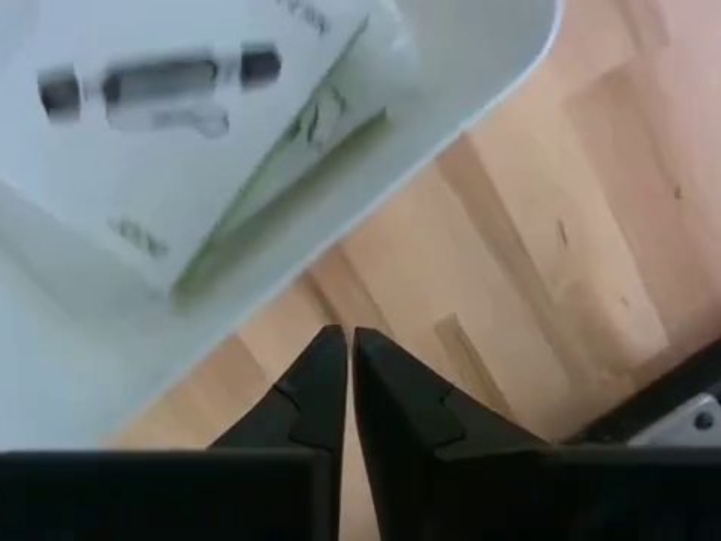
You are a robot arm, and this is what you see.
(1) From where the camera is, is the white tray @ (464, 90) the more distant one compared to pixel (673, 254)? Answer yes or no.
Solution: no
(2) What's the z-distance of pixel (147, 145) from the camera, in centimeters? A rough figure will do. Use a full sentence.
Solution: From the lens, pixel (147, 145) is about 16cm away.
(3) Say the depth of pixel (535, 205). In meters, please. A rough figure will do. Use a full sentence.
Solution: In camera coordinates, pixel (535, 205) has a depth of 0.23m.
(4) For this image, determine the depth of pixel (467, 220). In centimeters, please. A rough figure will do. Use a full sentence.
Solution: From the lens, pixel (467, 220) is about 22cm away.
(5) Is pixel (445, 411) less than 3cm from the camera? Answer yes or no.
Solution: no
